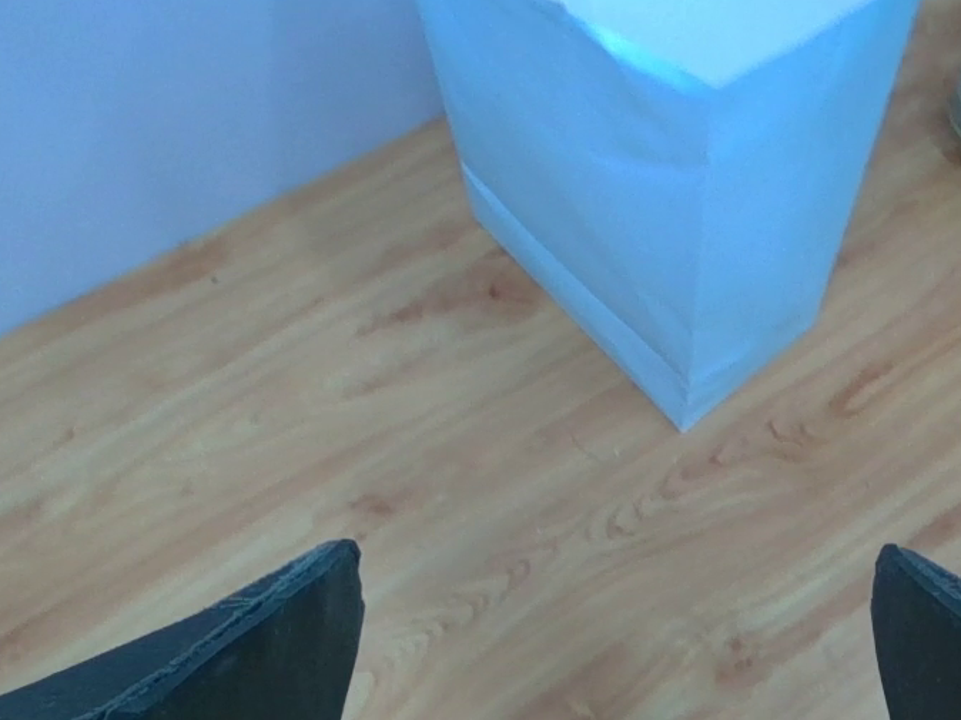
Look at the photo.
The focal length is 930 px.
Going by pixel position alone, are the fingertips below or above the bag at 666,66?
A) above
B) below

B

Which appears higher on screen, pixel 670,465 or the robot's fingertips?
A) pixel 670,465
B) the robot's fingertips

A

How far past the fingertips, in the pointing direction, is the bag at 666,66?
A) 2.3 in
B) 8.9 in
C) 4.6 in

B

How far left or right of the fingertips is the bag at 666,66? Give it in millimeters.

15 mm to the right

